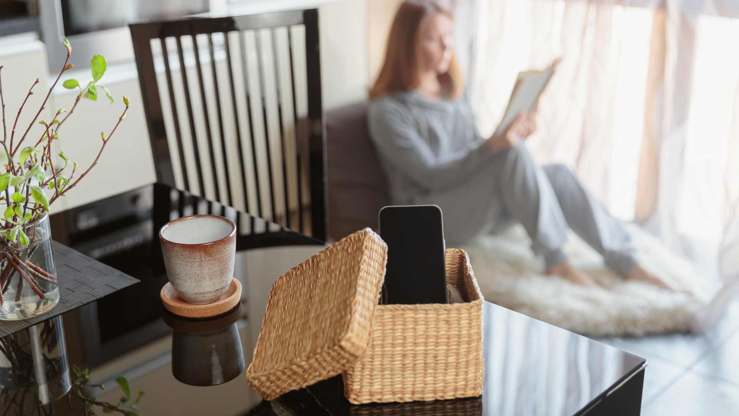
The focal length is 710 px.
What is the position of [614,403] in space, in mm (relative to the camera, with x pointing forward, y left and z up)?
(716, -249, -198)

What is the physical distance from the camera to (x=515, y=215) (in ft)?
7.75

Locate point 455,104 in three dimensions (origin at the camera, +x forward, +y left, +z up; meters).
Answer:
(2.54, -0.31, 0.37)

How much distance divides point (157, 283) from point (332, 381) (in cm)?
34

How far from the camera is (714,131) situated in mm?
2031

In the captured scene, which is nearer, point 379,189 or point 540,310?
point 540,310

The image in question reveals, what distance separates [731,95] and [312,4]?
1.46 meters

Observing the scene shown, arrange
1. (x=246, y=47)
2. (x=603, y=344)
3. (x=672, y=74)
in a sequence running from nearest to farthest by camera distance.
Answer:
(x=603, y=344), (x=672, y=74), (x=246, y=47)

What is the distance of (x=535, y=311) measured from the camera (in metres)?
2.16

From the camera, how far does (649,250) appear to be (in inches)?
89.3

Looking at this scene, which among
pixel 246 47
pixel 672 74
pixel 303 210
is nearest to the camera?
pixel 303 210

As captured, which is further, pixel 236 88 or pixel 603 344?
pixel 236 88

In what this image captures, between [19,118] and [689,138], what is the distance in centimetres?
183

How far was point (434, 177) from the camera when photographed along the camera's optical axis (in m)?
2.40

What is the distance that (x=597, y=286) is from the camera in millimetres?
2236

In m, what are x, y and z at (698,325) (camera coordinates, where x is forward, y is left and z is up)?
(2.04, -0.95, -0.34)

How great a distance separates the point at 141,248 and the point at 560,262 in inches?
61.9

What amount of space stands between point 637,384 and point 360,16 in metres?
2.25

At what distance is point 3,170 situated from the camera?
1.10 metres

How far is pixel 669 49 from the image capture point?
80.7 inches

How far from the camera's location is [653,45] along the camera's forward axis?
2.08 meters

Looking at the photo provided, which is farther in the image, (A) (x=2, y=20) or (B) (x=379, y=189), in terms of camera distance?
(B) (x=379, y=189)

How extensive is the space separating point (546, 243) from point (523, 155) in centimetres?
30
